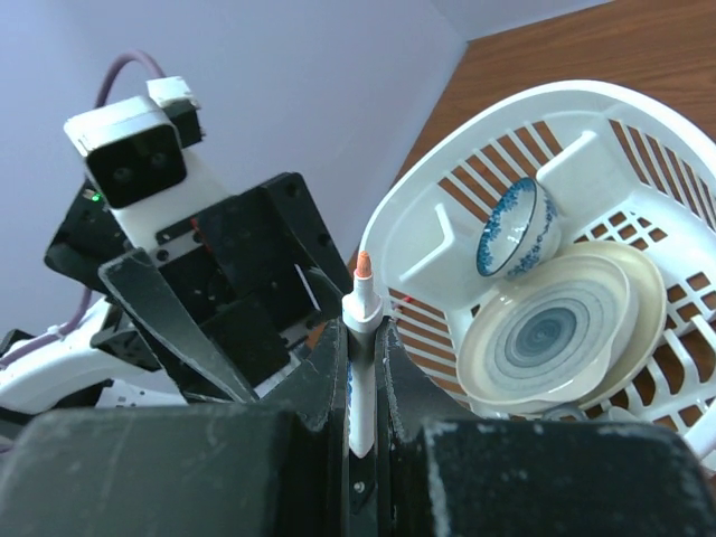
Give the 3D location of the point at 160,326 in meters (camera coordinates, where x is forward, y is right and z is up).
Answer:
(0.191, -0.090, -0.022)

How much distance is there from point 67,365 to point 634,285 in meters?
0.504

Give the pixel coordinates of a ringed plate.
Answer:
[553,335]

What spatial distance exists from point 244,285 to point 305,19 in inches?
27.28

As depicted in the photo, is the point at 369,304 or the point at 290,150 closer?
the point at 369,304

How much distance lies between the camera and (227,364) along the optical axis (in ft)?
0.629

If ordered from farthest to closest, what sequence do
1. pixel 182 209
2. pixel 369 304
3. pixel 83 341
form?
pixel 83 341 > pixel 182 209 > pixel 369 304

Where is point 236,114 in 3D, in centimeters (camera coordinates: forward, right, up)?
(74.6, -22.2, 27.4)

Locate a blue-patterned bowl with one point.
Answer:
(517, 228)

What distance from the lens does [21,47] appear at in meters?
0.592

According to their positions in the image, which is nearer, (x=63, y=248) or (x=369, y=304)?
(x=369, y=304)

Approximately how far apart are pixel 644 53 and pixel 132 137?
2.049 ft

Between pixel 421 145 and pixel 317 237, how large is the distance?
0.693m

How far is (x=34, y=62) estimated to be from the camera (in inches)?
23.70

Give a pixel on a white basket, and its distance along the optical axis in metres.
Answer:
[628, 106], 0.351 metres

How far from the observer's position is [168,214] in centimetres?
22.0

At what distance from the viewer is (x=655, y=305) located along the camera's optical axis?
0.368m

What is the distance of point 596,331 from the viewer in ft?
1.232

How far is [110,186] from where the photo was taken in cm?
20.1

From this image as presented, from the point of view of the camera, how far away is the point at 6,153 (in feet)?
2.007
